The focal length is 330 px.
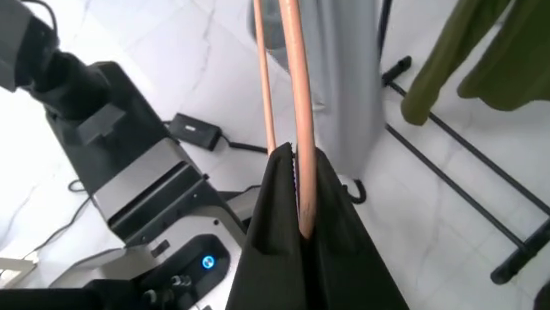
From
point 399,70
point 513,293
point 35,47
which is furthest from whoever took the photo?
point 399,70

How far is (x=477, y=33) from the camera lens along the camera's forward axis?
54.4 cm

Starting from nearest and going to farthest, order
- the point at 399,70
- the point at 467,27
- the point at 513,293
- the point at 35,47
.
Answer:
the point at 35,47 → the point at 467,27 → the point at 513,293 → the point at 399,70

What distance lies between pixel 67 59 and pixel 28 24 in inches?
3.10

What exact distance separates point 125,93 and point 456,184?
1028 millimetres

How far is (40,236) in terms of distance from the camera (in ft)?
3.941

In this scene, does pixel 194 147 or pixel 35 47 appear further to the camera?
pixel 194 147

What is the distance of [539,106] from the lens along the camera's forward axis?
1117mm

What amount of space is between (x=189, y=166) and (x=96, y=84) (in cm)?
19.7

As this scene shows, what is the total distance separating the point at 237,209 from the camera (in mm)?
887

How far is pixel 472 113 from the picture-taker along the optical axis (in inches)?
45.21

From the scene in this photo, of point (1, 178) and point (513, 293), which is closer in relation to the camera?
point (513, 293)

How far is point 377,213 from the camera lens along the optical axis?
3.544ft

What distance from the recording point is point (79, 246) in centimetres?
116.2

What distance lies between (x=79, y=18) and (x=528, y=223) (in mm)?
2108

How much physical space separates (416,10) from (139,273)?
142.8cm

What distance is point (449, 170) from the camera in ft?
3.582

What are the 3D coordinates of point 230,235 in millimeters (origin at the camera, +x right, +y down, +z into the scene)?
(-58, 104, 412)

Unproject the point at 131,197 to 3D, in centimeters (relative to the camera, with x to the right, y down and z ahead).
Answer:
(-20.2, 6.0, 44.5)

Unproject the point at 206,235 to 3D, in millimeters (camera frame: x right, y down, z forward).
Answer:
(-91, 107, 423)

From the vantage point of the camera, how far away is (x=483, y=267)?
97.0 centimetres

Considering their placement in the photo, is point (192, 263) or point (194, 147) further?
point (194, 147)

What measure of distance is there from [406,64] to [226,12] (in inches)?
32.63
